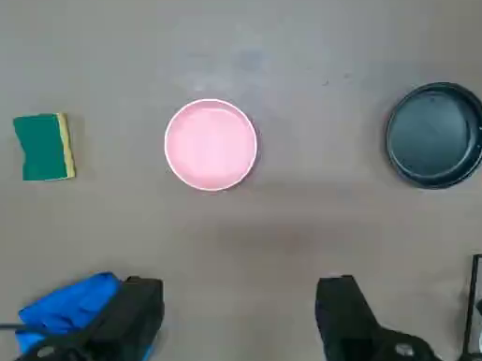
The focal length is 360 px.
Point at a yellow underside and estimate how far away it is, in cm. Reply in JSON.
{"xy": [45, 148], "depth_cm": 55.8}
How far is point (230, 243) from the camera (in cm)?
60.6
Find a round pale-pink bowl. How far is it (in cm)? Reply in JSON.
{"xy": [211, 146], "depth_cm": 55.9}
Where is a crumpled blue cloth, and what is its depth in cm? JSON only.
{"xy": [70, 307], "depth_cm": 60.3}
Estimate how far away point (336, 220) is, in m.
0.60
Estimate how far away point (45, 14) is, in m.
0.55
